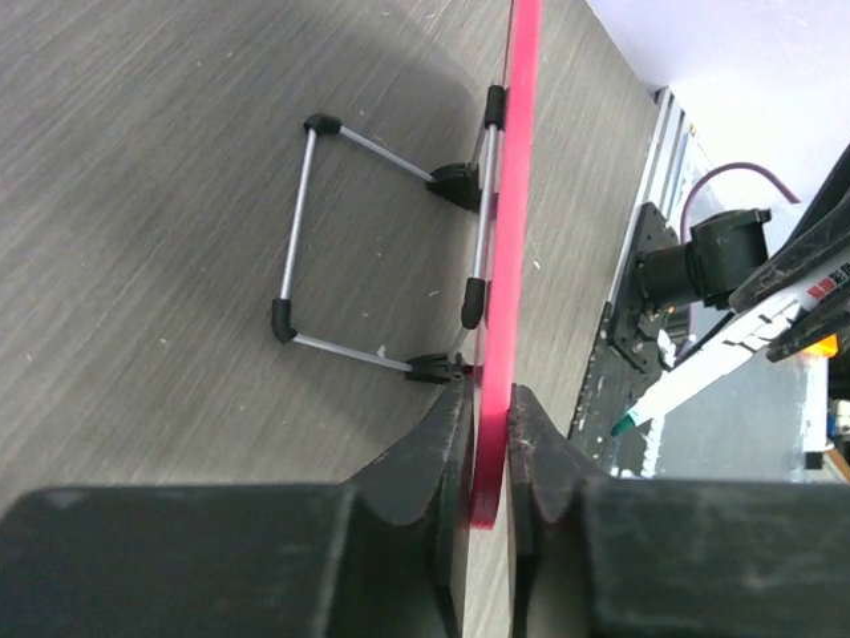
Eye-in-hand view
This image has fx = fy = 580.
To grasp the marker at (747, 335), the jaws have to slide right.
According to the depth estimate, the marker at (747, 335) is 16 centimetres from the camera.
